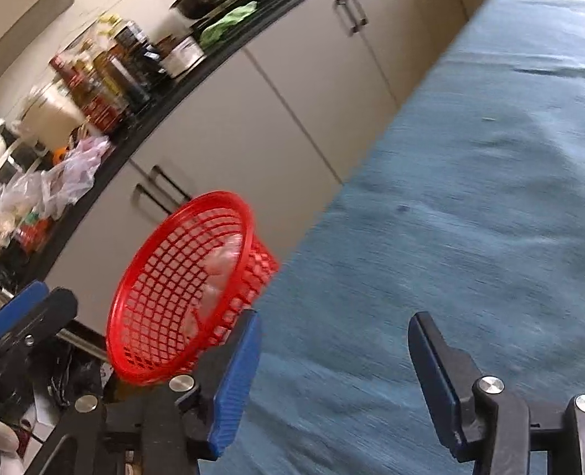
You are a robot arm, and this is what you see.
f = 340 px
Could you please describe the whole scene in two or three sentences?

A large blue surface, which looks like wrinkled cloth, fills much of the view, with dark gripper parts with blue pads along the bottom edge. To the left is a round red basket with holes in its sides and something pale inside it. Behind it are pale cabinets with dark handles and a dark countertop crowded with bottles, jars and plastic bags.

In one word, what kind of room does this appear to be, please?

Kitchen

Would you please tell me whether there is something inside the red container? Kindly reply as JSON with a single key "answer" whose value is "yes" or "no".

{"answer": "yes"}

Which one's nearer, the surface at (350, 215) or the surface at (427, 48)?

The surface at (350, 215) is nearer.

Which has more distance from the camera: the surface at (217, 171) or the basket located at (174, 291)?

It would be the surface at (217, 171).

How big is the depth gap between the surface at (237, 264) and the tablecloth located at (534, 208)?

I'd say 10.3 centimetres.

